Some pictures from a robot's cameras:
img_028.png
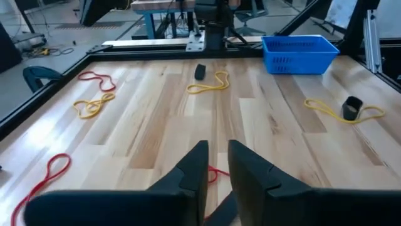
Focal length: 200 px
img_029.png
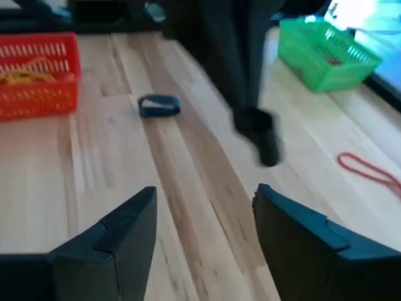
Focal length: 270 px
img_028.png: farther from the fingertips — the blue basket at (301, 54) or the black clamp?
blue basket
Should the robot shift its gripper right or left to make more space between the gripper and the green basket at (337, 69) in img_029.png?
left
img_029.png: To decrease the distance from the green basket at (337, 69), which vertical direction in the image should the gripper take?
up
